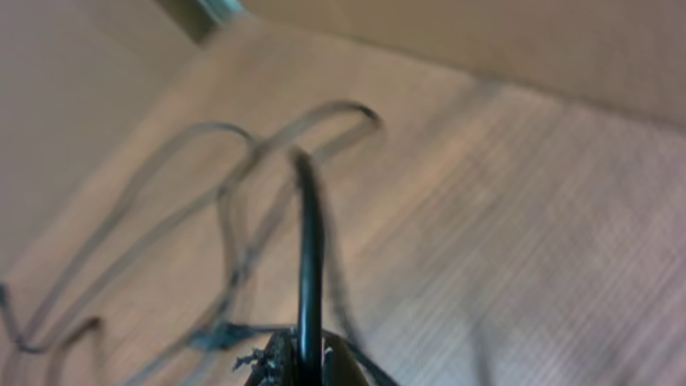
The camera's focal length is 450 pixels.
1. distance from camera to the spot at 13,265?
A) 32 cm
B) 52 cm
B
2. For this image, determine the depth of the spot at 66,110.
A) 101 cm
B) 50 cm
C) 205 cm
B
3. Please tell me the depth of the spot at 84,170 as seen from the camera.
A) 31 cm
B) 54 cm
B
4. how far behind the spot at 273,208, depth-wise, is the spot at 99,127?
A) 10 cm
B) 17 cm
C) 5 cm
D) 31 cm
B
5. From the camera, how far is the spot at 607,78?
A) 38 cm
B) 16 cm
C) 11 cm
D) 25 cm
D
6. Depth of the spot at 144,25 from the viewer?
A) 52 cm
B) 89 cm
A
